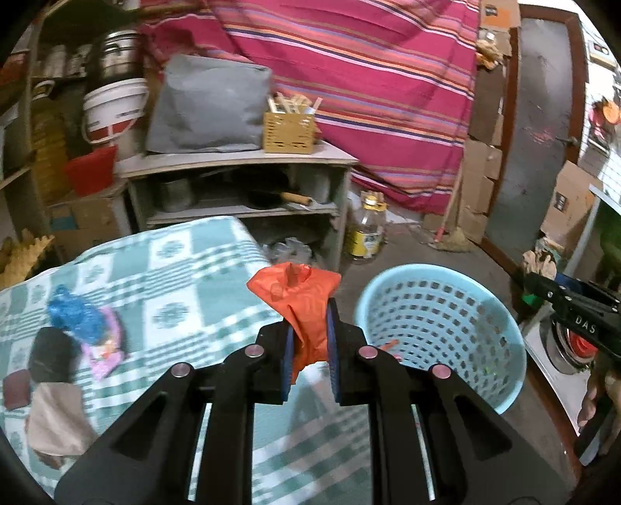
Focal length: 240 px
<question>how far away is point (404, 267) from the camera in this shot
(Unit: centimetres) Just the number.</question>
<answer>32.9</answer>
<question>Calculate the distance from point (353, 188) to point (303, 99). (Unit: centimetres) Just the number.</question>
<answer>58.9</answer>
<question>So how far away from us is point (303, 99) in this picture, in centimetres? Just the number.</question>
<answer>81.4</answer>
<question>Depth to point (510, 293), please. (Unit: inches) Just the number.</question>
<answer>40.6</answer>
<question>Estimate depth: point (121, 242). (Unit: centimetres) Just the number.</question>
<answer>34.0</answer>
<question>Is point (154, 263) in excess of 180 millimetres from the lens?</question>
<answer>yes</answer>
